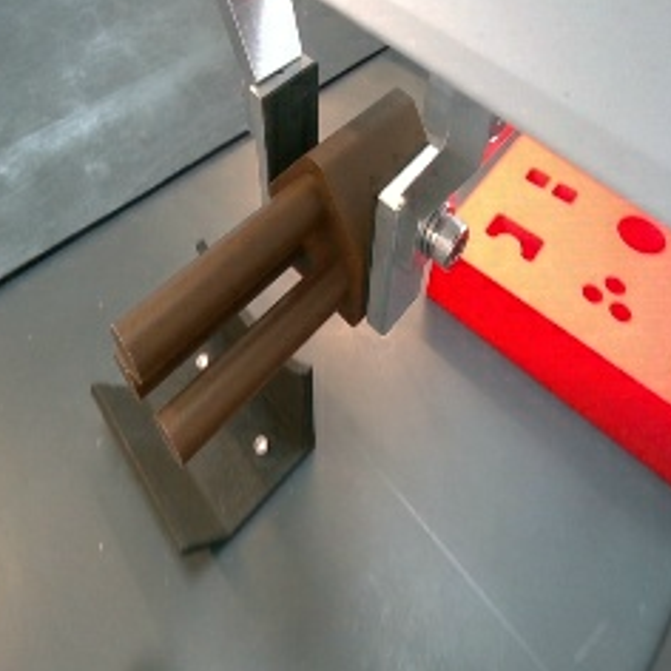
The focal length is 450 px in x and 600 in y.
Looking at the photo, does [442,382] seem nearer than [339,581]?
No

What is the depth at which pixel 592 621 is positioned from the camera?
10.71 inches

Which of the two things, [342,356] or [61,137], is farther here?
[61,137]

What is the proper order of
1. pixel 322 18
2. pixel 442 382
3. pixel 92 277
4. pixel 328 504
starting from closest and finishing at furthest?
pixel 328 504
pixel 442 382
pixel 92 277
pixel 322 18

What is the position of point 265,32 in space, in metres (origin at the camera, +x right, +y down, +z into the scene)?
(-0.019, -0.063, 0.122)

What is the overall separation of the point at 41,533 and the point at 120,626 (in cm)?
8.0

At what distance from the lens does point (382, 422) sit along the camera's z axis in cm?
33.6

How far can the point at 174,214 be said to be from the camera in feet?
1.468

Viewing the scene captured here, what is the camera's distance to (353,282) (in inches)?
4.98

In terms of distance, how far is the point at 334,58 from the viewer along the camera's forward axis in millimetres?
572

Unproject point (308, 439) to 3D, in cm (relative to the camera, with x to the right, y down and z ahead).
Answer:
(-1.9, 5.5, 31.3)

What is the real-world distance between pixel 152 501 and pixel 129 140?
309 mm

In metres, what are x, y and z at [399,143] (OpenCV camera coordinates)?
(0.019, -0.043, 0.132)

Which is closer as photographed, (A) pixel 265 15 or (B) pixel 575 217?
(A) pixel 265 15

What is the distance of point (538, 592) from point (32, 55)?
54.3cm

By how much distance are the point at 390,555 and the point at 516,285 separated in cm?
17.4

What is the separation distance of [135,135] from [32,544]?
12.19 inches

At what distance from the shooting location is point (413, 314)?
1.270 ft

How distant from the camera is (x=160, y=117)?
46.3cm

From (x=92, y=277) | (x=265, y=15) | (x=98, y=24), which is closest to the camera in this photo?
(x=265, y=15)

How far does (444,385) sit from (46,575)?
29.6 cm

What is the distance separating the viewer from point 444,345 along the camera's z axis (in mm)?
372

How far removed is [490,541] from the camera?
0.294 m
